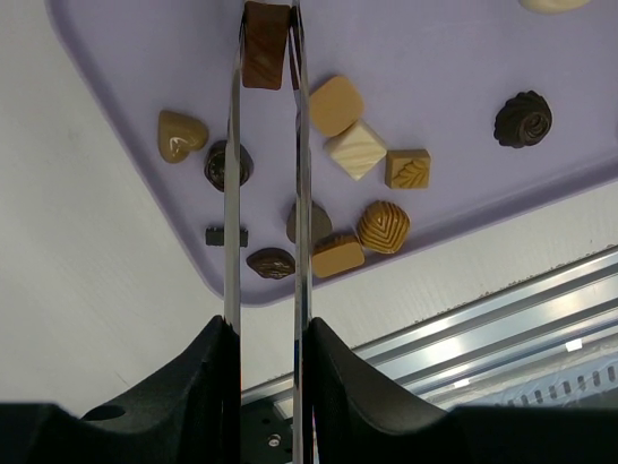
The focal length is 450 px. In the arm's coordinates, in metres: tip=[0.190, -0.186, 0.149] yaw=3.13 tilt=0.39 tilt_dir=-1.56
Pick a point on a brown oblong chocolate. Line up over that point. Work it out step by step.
Brown oblong chocolate: at (267, 19)
Spot straight below the gripper: (270, 197)
Error right in the picture ≈ -0.001 m
Error up in the picture ≈ 0.093 m
Picture right, in the arm's axes = (cos(yaw), sin(yaw)) = (cos(3.13), sin(3.13)) = (-1.000, 0.012)
Picture up, in the arm's axes = (-sin(yaw), cos(yaw)) = (-0.012, -1.000)
Move = error right × picture right + error up × picture up = -0.001 × (-1.000, 0.012) + 0.093 × (-0.012, -1.000) = (0.000, -0.093) m
Goal = tip + move = (0.190, -0.186) + (0.000, -0.093) = (0.190, -0.279) m
Distance to move = √(0.000² + (-0.093)²) = 0.093 m
Lined up already (within 0.02 m)? 0.093 ≥ 0.02, so no
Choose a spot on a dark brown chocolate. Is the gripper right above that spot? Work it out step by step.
Dark brown chocolate: at (523, 121)
Spot straight below the gripper: (270, 197)
Error right in the picture ≈ 0.133 m
Error up in the picture ≈ 0.049 m
Picture right, in the arm's axes = (cos(yaw), sin(yaw)) = (cos(3.13), sin(3.13)) = (-1.000, 0.012)
Picture up, in the arm's axes = (-sin(yaw), cos(yaw)) = (-0.012, -1.000)
Move = error right × picture right + error up × picture up = 0.133 × (-1.000, 0.012) + 0.049 × (-0.012, -1.000) = (-0.134, -0.047) m
Goal = tip + move = (0.190, -0.186) + (-0.134, -0.047) = (0.056, -0.233) m
Distance to move = √((-0.134)² + (-0.047)²) = 0.142 m
Lined up (within 0.02 m)? 0.142 ≥ 0.02, so no
